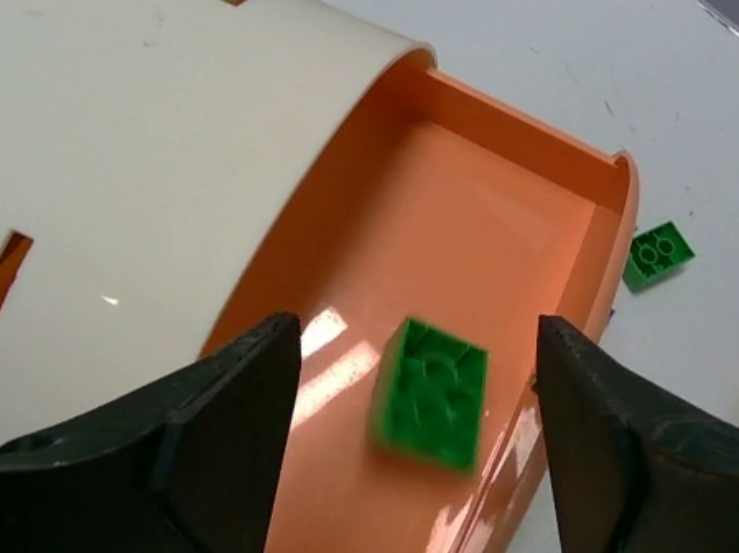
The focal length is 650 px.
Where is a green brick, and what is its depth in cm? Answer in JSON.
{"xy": [427, 405], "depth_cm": 20.3}
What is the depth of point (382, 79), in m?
0.264
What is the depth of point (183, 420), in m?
0.085
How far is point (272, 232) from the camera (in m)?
0.172
